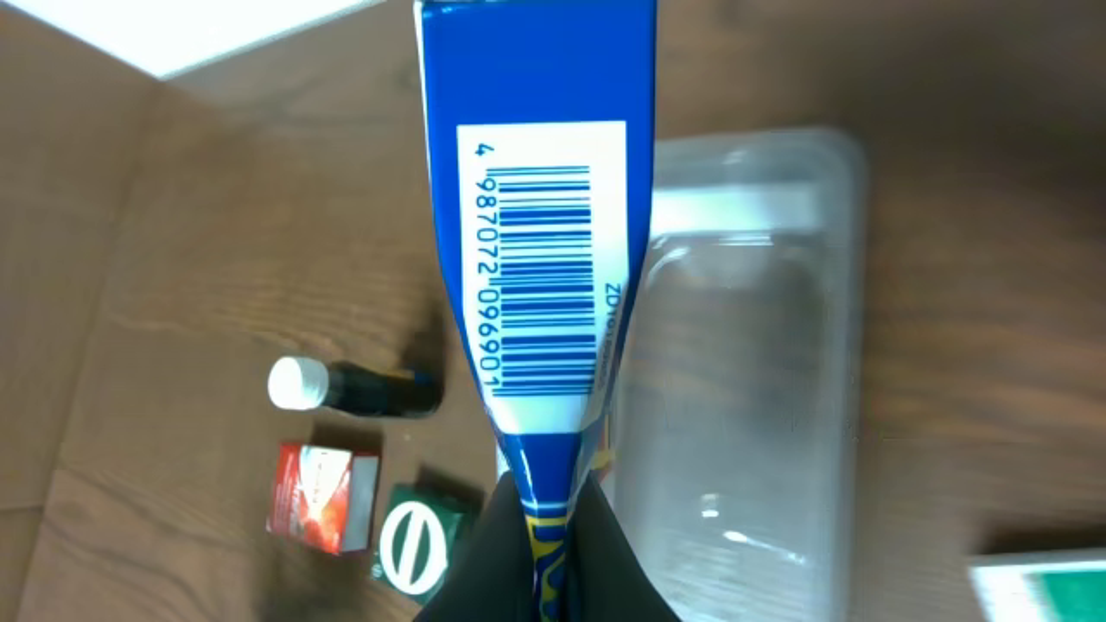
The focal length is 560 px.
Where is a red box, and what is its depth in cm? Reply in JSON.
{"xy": [324, 489], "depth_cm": 40.3}
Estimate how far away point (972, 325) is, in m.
0.253
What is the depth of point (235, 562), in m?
0.490
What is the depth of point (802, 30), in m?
0.319
